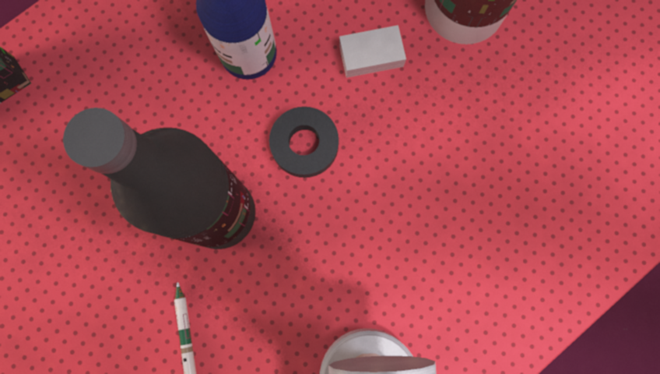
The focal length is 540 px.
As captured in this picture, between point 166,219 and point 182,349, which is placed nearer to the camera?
point 166,219

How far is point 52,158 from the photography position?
1.877 feet

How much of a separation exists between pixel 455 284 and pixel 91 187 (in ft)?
1.277

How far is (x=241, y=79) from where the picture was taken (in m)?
0.586

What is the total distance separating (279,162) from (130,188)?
242 mm

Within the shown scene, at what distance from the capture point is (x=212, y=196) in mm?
374

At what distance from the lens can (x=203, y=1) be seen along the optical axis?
0.469m

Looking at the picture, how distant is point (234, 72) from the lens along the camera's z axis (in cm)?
57.3

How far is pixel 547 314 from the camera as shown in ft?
1.785

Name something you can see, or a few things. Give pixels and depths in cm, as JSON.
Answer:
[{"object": "bottle", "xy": [163, 179], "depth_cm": 32.9}, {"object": "block", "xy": [372, 51], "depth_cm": 57.0}]

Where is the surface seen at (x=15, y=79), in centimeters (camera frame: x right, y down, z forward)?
(-32.7, -11.1, 56.5)

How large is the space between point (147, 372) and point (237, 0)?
14.33 inches

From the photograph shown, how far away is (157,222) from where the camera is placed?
359mm

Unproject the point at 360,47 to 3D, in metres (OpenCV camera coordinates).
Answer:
(0.032, -0.147, 0.571)

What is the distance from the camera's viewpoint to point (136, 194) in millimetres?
330

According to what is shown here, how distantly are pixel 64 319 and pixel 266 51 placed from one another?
337mm

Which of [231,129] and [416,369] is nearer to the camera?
[416,369]
